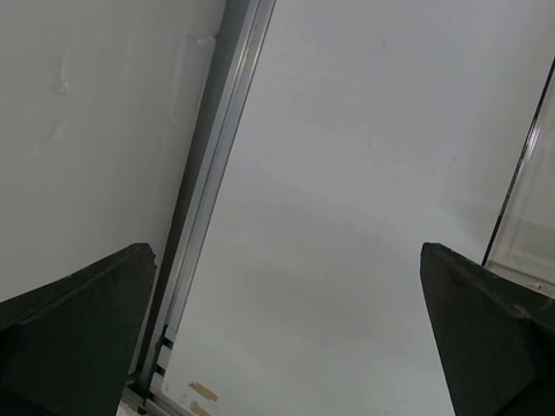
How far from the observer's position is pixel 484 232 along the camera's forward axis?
0.938 ft

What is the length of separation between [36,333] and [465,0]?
31.4 centimetres

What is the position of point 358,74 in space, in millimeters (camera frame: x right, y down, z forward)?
(60, -99, 332)

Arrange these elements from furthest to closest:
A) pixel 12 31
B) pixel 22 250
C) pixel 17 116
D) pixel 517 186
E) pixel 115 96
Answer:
pixel 115 96, pixel 22 250, pixel 17 116, pixel 12 31, pixel 517 186

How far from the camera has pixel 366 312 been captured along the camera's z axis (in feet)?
1.07

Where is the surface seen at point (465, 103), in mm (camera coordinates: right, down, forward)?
(125, -70, 293)

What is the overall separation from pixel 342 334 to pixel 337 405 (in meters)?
0.05

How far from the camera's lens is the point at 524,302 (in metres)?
0.09

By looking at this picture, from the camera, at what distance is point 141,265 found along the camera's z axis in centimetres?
14.3

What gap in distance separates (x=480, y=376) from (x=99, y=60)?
0.35 m

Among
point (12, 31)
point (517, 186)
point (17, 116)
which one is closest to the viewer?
point (517, 186)

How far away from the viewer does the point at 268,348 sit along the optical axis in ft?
1.21

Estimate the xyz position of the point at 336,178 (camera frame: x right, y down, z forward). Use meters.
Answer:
(0.045, -0.022, 0.340)

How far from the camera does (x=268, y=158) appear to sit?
37.1 centimetres

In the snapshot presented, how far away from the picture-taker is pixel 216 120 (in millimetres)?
436

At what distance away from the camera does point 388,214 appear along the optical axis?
12.56 inches

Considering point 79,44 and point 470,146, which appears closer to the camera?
point 470,146

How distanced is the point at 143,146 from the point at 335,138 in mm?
188

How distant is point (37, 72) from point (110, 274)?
260 millimetres

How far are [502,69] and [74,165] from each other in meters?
0.33

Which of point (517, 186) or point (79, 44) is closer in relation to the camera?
point (517, 186)

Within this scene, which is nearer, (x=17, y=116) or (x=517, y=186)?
(x=517, y=186)

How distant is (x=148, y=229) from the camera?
0.47 m
